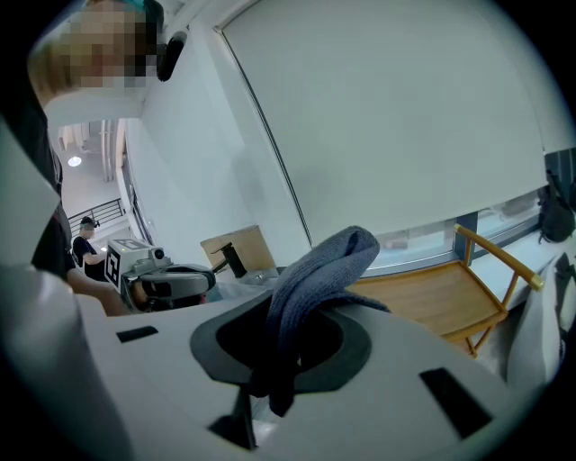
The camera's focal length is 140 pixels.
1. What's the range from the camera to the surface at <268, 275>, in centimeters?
Its depth is about 55.5 centimeters.
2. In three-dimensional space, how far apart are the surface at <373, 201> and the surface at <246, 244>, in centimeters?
Straight line: 64.0 centimeters.
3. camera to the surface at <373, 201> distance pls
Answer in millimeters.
It's roughly 548 millimeters from the lens.
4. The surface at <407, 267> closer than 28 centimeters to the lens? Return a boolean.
false
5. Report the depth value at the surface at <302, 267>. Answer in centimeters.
7.8 centimeters, roughly.
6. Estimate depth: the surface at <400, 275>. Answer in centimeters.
It's 42.5 centimeters away.
